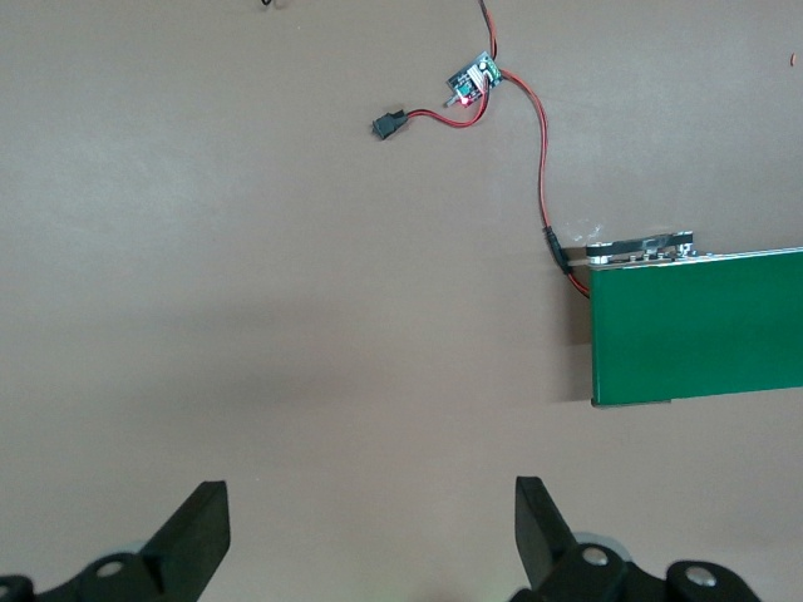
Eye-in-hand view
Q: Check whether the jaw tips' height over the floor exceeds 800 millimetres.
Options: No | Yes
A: No
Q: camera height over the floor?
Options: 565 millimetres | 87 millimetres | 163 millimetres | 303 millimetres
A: 565 millimetres
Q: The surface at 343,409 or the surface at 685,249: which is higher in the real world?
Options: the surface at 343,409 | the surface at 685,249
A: the surface at 685,249
